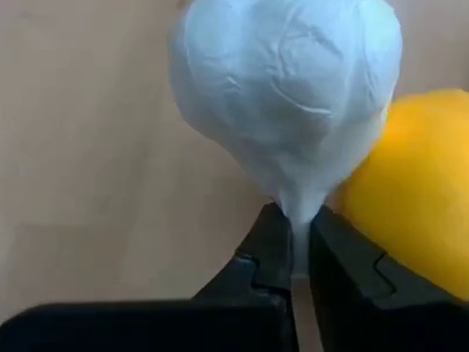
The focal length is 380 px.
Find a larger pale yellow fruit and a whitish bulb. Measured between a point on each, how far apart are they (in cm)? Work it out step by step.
Larger pale yellow fruit: at (439, 191), depth ≈ 8.7 cm
Whitish bulb: at (286, 49), depth ≈ 7.7 cm
Gap across the image ≈ 4.7 cm
Depth gap = 8.7 - 7.7 = 1.0 cm
Distance = √(gap across the image² + depth gap²) = √(4.7² + 1.0²) = 4.8 cm
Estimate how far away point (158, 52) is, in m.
0.18
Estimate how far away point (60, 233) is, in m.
0.14
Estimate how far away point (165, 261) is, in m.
0.13
